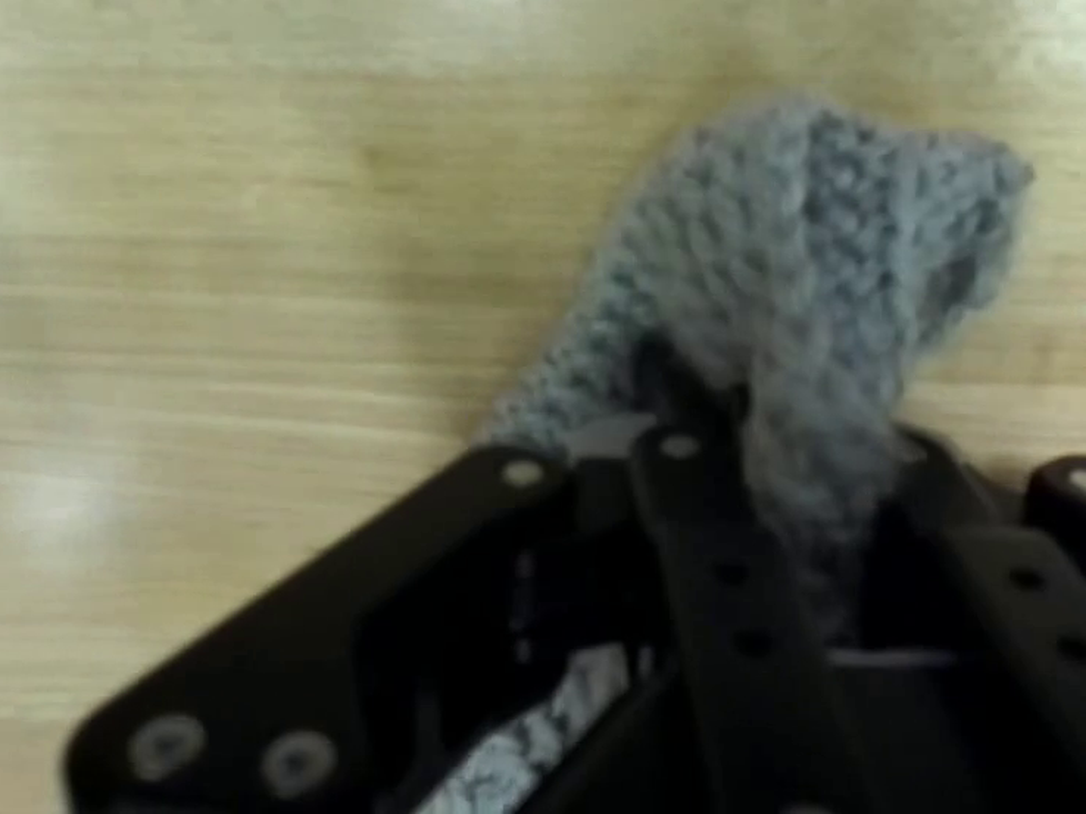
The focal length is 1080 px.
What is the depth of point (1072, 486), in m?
0.12
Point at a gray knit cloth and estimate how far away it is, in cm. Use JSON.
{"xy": [782, 261], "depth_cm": 13.0}
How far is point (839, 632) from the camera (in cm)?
12.3
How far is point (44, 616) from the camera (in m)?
0.20
